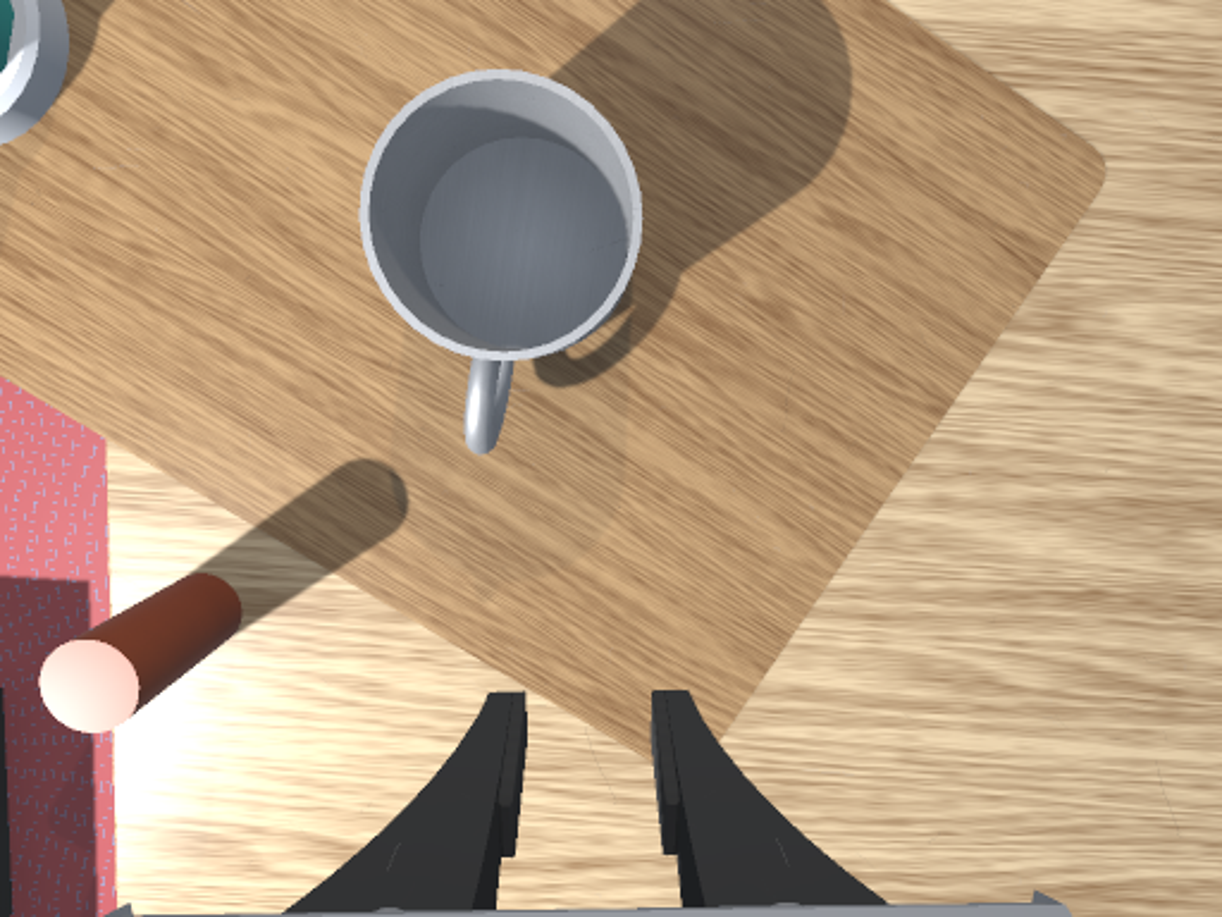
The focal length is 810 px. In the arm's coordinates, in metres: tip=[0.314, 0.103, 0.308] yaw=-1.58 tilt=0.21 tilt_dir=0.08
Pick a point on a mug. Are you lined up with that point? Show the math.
Mug: pixel (500, 225)
Going straight down, the gripper lands at: (598, 470)
Error right in the picture ≈ -0.042 m
Error up in the picture ≈ 0.102 m
Picture right, in the arm's axes = (cos(yaw), sin(yaw)) = (cos(-1.58), sin(-1.58)) = (-0.009, -1.000)
Picture up, in the arm's axes = (-sin(yaw), cos(yaw)) = (1.000, -0.009)
Move = error right × picture right + error up × picture up = -0.042 × (-0.009, -1.000) + 0.102 × (1.000, -0.009) = (0.102, 0.041) m
New position = tip + move = (0.314, 0.103) + (0.102, 0.041) = (0.416, 0.144) m
Length of the move = √(0.102² + 0.041²) = 0.110 m
Lined up (within 0.02 m)? 0.110 ≥ 0.02, so no
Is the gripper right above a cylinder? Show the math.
Cylinder: pixel (139, 653)
Going straight down, the gripper lands at: (598, 470)
Error right in the picture ≈ -0.161 m
Error up in the picture ≈ -0.054 m
Picture right, in the arm's axes = (cos(yaw), sin(yaw)) = (cos(-1.58), sin(-1.58)) = (-0.009, -1.000)
Picture up, in the arm's axes = (-sin(yaw), cos(yaw)) = (1.000, -0.009)
Move = error right × picture right + error up × picture up = -0.161 × (-0.009, -1.000) + (-0.054) × (1.000, -0.009) = (-0.053, 0.161) m
New position = tip + move = (0.314, 0.103) + (-0.053, 0.161) = (0.261, 0.264) m
Length of the move = √((-0.053)² + 0.161²) = 0.169 m
Lined up (within 0.02 m)? 0.169 ≥ 0.02, so no
